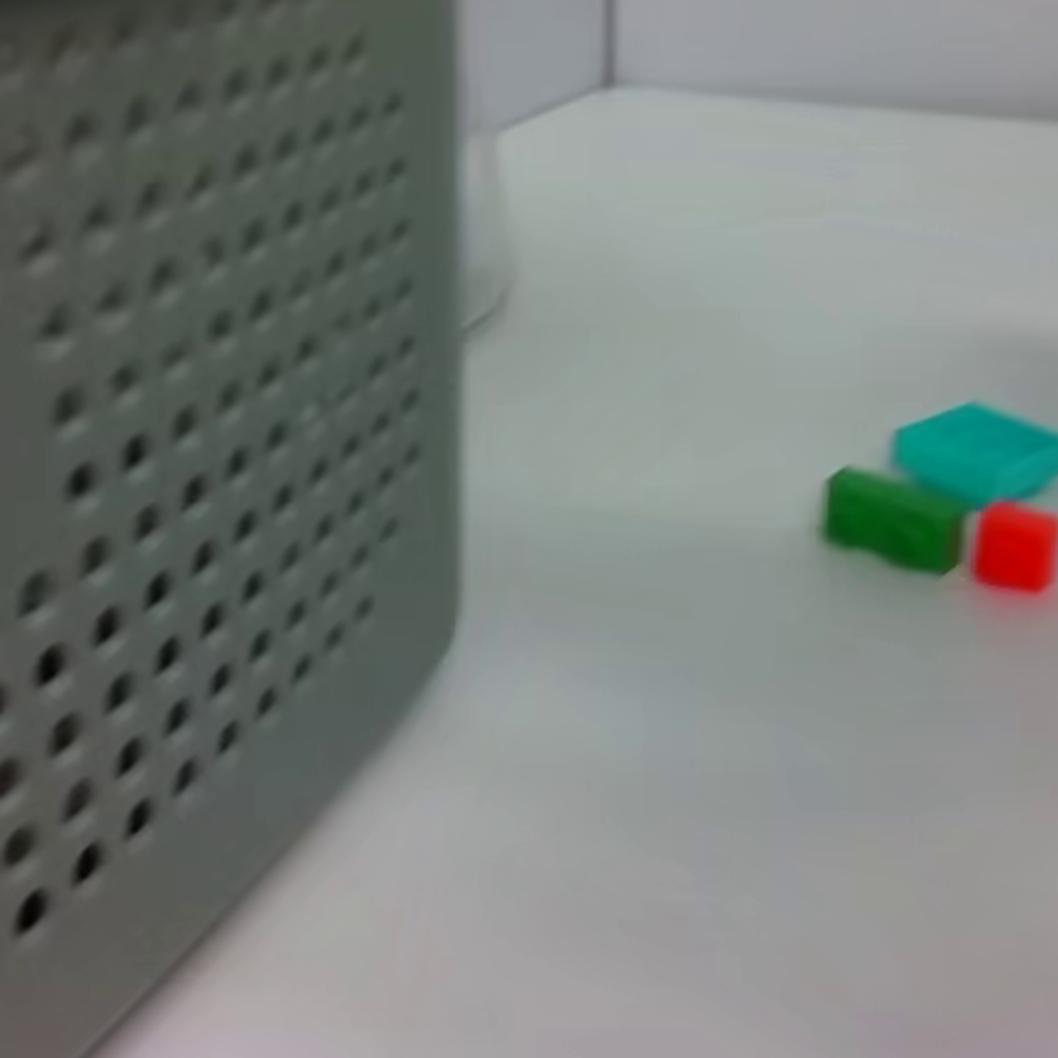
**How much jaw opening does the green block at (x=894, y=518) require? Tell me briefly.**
Approximately 0.018 metres.

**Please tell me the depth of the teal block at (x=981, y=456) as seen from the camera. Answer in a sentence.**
The camera is 0.376 metres from the teal block at (x=981, y=456).

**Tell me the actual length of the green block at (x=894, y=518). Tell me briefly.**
around 0.032 metres

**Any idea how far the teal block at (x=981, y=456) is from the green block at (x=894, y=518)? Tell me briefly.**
~0.042 metres

